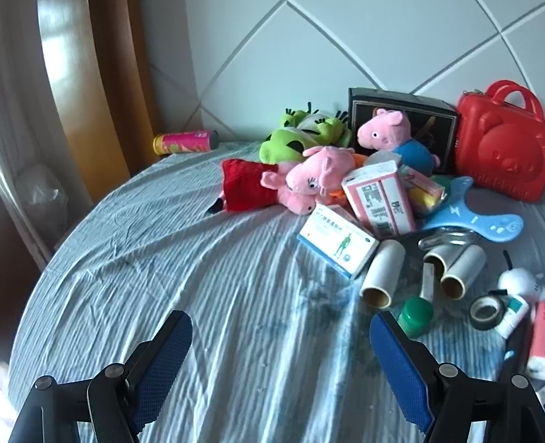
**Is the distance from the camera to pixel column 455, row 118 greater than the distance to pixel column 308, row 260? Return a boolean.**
True

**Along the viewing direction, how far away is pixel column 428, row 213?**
0.411 meters.

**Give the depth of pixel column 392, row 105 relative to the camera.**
0.557 meters.

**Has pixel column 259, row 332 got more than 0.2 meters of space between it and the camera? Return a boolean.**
True

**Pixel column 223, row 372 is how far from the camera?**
0.295 meters.

